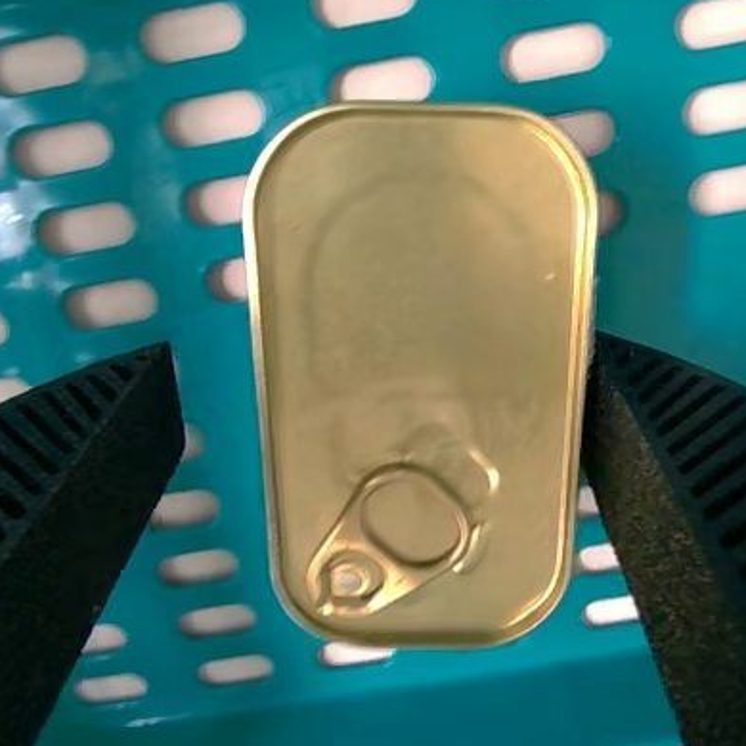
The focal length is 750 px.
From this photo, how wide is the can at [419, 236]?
5.6 cm
